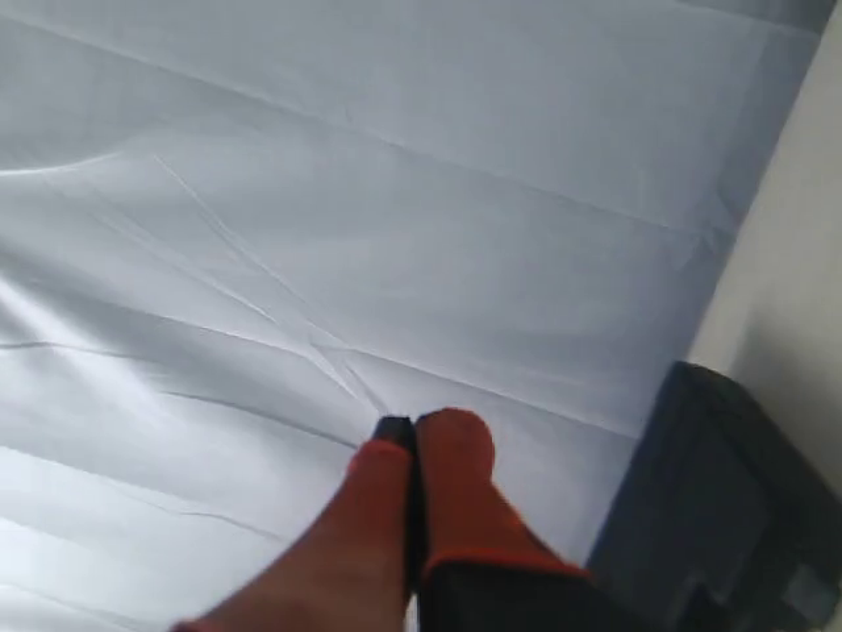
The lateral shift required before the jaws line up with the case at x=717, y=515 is 7.6 inches to the right.
